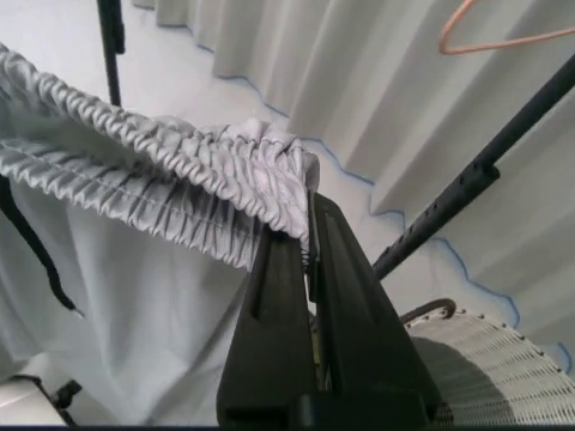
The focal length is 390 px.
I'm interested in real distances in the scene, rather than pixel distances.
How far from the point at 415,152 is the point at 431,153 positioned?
4.6cm

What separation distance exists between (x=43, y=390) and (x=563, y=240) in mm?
1239

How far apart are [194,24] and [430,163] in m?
1.119

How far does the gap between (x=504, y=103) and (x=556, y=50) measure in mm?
149

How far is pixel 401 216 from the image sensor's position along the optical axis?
139.0 cm

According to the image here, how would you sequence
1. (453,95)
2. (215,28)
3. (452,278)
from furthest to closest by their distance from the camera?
(215,28)
(452,278)
(453,95)

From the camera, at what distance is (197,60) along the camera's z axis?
159.3cm

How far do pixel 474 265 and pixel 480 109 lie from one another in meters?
0.524

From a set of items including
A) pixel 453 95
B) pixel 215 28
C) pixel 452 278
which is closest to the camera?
pixel 453 95

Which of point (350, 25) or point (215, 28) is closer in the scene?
point (350, 25)

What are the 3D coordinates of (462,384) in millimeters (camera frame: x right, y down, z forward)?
(377, 366, 848)

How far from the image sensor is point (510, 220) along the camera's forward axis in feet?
3.704

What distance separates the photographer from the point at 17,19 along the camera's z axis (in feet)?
4.844

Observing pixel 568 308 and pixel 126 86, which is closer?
pixel 568 308

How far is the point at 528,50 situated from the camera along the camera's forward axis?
0.872m

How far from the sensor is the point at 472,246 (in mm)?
1273

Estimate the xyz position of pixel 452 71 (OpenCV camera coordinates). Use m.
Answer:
(0.429, -0.377, 1.031)

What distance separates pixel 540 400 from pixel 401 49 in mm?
883

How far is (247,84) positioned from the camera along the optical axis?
1.584 meters

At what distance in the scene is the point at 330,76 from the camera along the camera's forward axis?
1271 mm

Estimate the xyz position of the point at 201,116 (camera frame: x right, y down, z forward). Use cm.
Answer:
(-31.8, -36.5, 142.5)

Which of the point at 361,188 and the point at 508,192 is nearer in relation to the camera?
the point at 508,192

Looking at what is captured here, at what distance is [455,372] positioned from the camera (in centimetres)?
84.4
